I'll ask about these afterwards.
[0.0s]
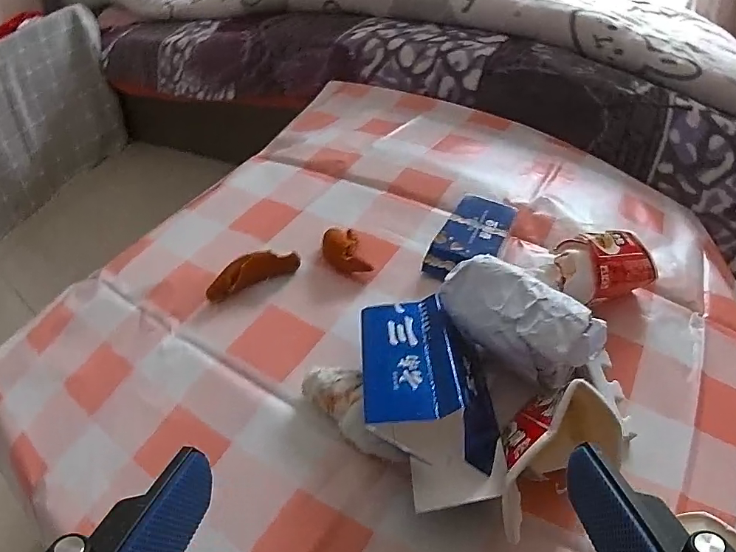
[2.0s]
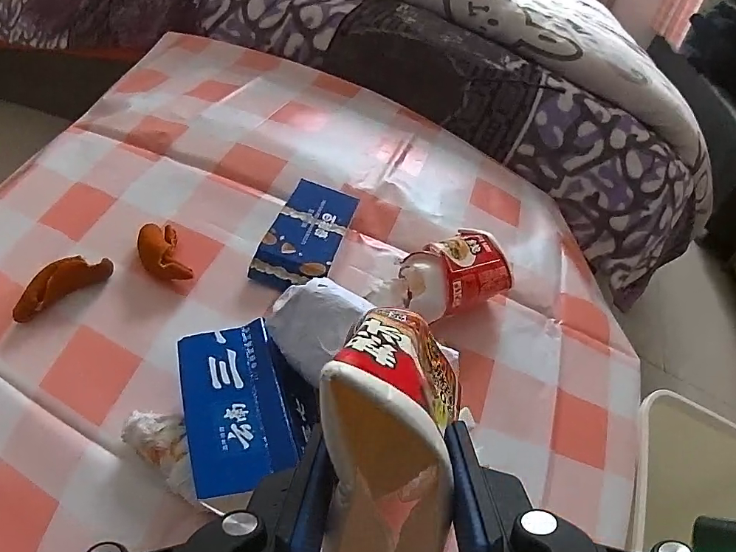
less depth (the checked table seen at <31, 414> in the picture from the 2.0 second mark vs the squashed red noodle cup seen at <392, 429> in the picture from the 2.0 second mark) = squashed red noodle cup
